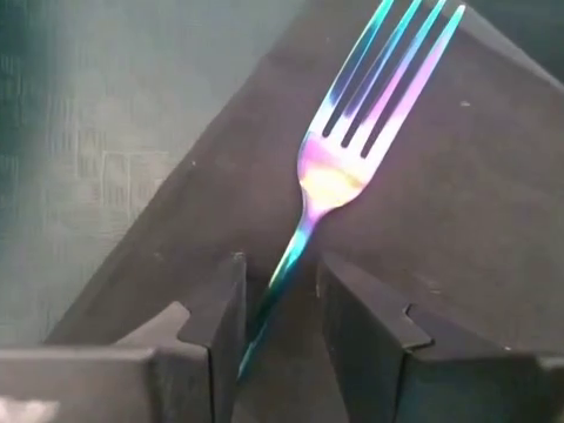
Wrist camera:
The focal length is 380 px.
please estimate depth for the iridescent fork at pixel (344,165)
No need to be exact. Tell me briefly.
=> Close to 5in.
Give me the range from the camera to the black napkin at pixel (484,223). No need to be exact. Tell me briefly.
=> The camera is 5in from the black napkin at pixel (484,223).
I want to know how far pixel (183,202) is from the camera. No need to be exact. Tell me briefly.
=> 4in or so.
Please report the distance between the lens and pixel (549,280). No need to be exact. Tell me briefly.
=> I'd say 5in.
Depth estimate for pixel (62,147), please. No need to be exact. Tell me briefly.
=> I'd estimate 4in.
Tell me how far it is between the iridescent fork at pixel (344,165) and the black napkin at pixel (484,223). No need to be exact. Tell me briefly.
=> Just about 2in.
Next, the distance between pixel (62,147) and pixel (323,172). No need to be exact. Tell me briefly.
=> Straight line: 3in.
